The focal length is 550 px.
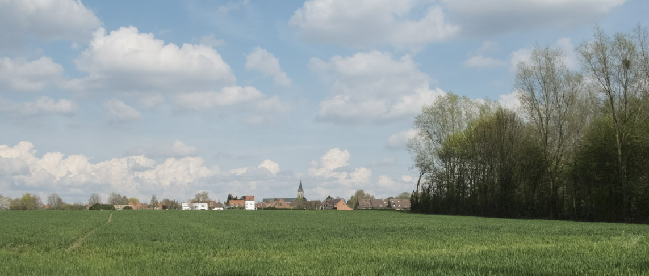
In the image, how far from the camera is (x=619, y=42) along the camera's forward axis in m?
40.6

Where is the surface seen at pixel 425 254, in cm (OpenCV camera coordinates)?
(254, 293, 1360)

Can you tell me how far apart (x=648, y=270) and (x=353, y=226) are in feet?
76.3

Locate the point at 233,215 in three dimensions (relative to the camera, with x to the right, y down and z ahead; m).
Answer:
(-11.71, 9.98, 70.89)

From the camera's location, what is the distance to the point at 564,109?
50633 mm

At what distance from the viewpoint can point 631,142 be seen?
39.8 metres

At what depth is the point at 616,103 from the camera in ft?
137

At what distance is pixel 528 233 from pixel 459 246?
7542 millimetres

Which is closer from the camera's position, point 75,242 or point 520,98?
point 75,242

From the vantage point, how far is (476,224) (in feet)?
107

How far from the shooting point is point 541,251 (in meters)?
13.6

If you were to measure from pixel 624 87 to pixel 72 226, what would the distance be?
4080cm

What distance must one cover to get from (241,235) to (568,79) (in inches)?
1497

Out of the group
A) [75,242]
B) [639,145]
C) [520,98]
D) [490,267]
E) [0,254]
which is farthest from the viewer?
[520,98]

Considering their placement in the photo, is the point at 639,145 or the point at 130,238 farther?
the point at 639,145

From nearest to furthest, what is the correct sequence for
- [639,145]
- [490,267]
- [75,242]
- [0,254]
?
[490,267]
[0,254]
[75,242]
[639,145]

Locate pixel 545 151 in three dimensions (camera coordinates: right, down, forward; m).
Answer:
(21.02, 1.25, 50.97)

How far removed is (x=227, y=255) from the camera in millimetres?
14386

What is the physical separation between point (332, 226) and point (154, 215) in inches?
1797

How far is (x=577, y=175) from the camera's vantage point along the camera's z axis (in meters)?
47.9

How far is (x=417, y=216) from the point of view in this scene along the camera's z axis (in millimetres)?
57161

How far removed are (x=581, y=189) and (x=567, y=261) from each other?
139 ft

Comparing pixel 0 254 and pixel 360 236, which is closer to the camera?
pixel 0 254
